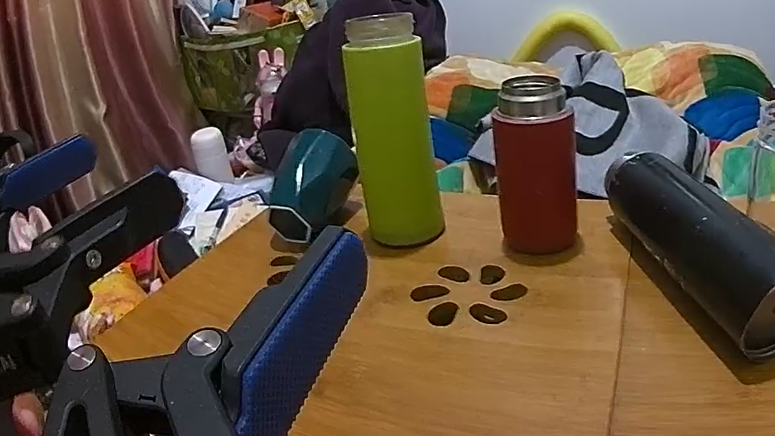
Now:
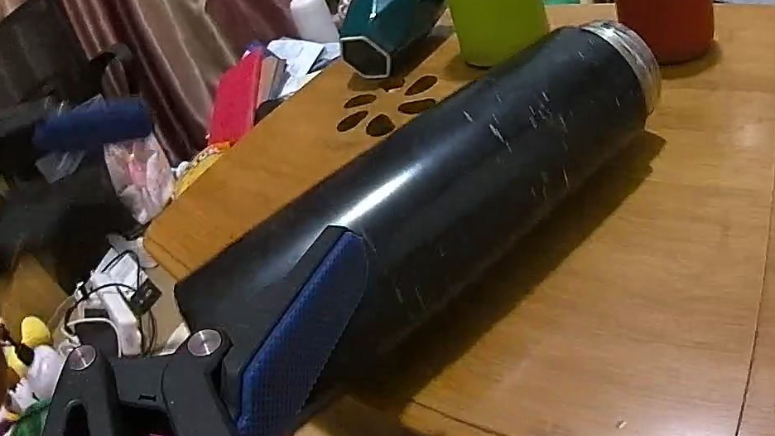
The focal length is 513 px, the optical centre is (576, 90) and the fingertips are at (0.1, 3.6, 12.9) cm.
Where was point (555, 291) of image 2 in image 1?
[465, 420]
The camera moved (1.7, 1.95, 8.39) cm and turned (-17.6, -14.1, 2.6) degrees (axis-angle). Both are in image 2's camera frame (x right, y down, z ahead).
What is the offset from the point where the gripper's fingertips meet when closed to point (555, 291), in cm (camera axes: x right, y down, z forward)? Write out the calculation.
Same point in image 1: (465, 420)
Lens distortion: too large to triangulate
Depth by eye ≈ 17.9 cm
Right of the camera ≈ -0.8 cm
Down from the camera ≈ 7.4 cm
From the fingertips = (right, down, depth) − fingertips = (-0.8, 7.4, 17.9) − (0.1, 3.6, 12.9) = (-0.9, 3.8, 5.0) cm
Is that point where the fingertips would close? no
